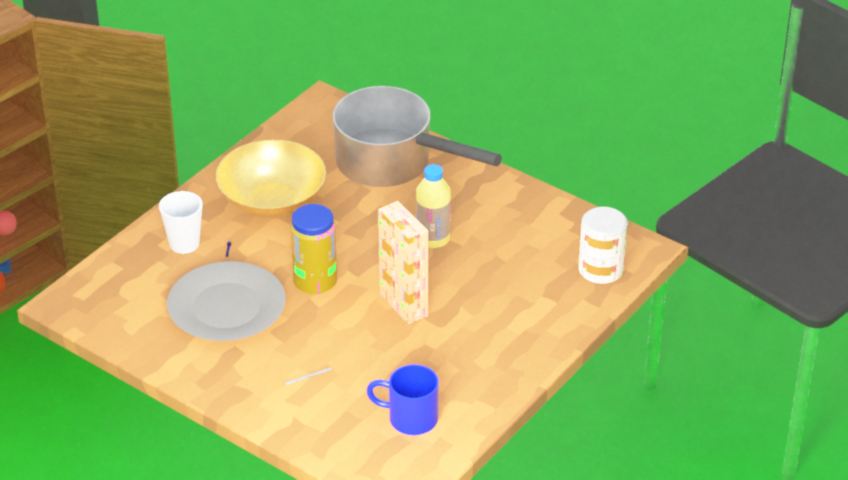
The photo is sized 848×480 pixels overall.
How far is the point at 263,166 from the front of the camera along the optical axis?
372.2cm

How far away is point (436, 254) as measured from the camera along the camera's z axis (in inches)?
140.71

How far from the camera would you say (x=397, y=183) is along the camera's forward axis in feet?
12.175

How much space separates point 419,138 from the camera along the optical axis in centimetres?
366.6

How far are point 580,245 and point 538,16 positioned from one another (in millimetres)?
2322

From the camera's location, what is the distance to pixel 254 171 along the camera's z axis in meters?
3.716

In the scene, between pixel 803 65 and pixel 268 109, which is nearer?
pixel 803 65

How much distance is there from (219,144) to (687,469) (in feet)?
5.045

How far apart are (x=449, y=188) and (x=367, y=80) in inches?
79.36

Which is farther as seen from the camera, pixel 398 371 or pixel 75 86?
pixel 75 86

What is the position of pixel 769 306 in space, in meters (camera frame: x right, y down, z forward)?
(0.790, 0.152, 4.863)

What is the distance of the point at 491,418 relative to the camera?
3281 mm

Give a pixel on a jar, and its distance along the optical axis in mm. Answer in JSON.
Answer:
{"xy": [314, 249], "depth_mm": 3427}

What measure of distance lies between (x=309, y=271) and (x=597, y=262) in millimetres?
471

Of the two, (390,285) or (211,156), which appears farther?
(211,156)

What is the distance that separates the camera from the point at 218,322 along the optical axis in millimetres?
3440

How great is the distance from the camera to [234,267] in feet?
11.577

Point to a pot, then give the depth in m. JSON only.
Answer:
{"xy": [390, 137], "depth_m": 3.811}

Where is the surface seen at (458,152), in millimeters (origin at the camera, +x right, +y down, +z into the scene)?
(59, -149, 3619)
